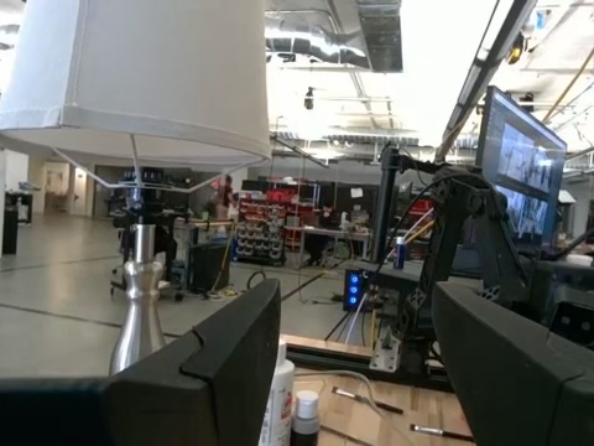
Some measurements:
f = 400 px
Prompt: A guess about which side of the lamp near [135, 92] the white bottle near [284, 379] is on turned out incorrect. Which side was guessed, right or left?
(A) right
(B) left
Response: B

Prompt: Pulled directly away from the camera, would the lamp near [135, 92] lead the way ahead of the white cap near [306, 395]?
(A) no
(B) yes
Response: A

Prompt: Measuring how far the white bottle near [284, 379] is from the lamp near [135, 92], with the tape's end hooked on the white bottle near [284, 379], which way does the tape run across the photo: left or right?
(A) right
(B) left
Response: B

